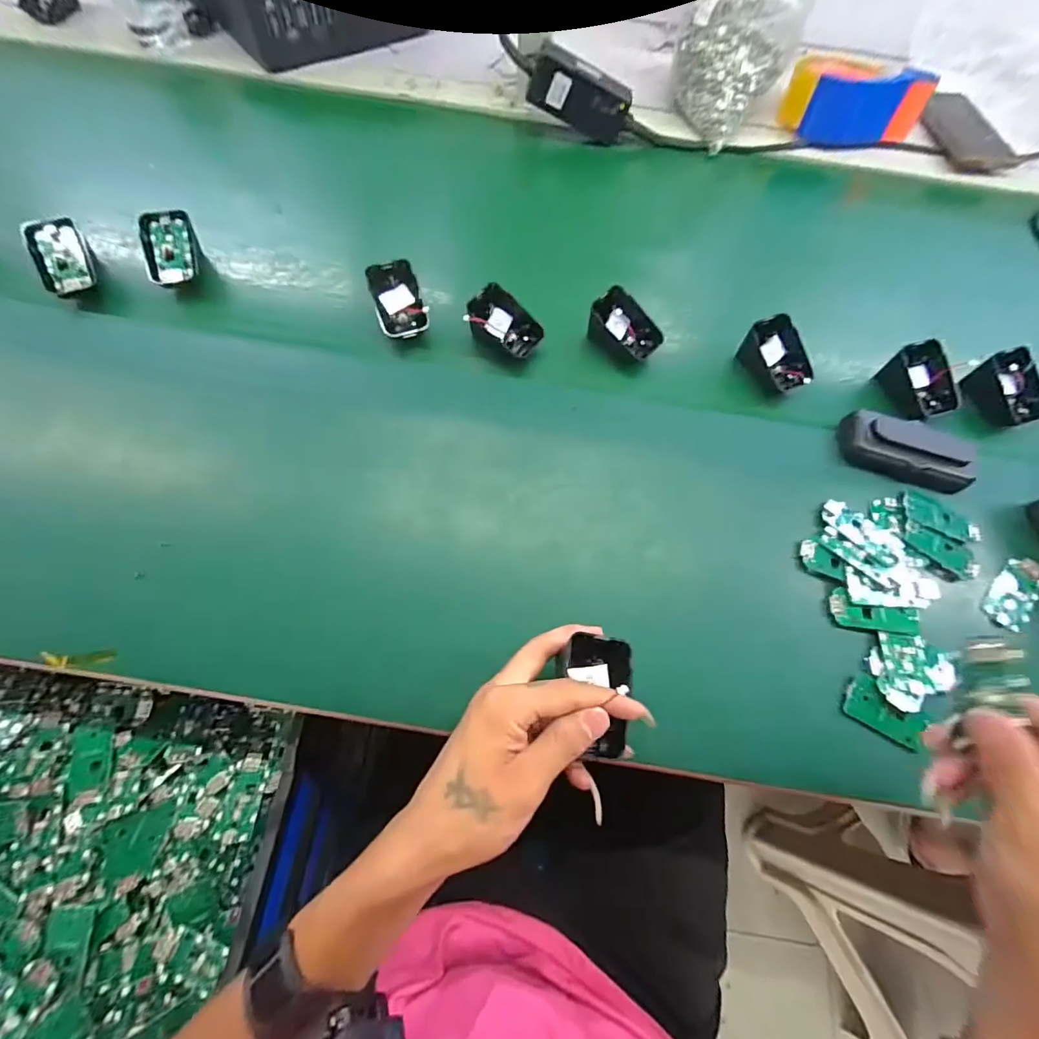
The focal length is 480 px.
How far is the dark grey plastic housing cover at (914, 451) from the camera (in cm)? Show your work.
Endpoints: (836, 431), (975, 470)
Actual span ≈ 12.2 cm
Apparent span = √((975 − 836)² + (470 − 431)²) = 144 px
Depth = focal length × actual span ÷ apparent span = 480 × 12.2 ÷ 144 = 40.7 cm
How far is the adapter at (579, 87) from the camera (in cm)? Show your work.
Endpoints: (532, 66), (626, 122)
Actual span ≈ 12.4 cm
Apparent span = √((626 − 532)² + (122 − 66)²) = 109 px
Depth = focal length × actual span ÷ apparent span = 480 × 12.4 ÷ 109 = 54.6 cm
